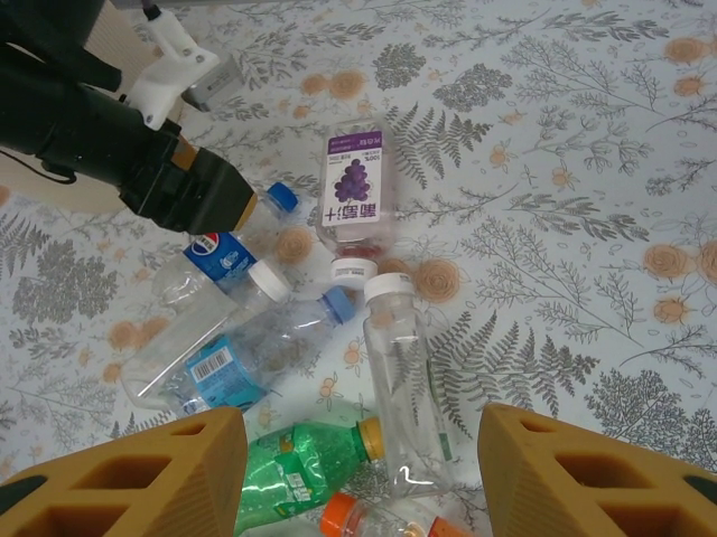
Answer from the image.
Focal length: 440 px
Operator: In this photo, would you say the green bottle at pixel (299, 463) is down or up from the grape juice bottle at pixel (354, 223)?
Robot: down
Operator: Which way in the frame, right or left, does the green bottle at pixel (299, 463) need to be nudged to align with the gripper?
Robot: right
